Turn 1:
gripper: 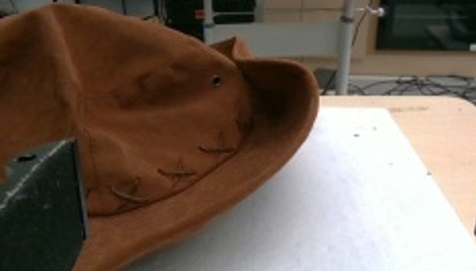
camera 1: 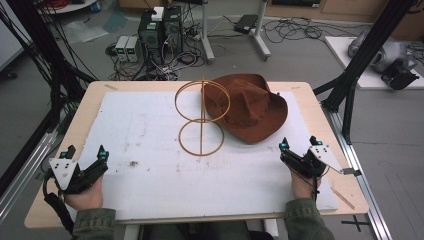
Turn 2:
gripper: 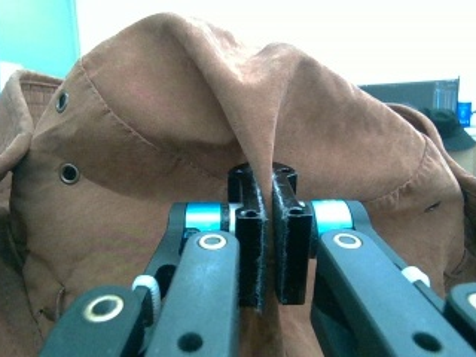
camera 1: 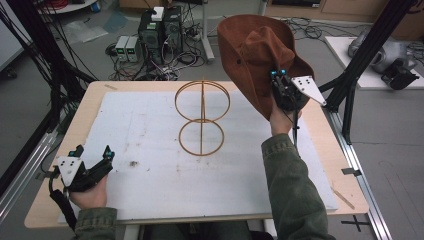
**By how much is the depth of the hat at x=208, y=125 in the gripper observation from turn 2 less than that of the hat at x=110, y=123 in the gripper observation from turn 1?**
0.154 m

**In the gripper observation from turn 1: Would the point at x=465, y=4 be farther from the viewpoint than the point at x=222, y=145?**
yes

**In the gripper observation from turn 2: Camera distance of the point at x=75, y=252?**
0.146 m

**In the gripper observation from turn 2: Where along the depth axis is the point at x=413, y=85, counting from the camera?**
1.647 m

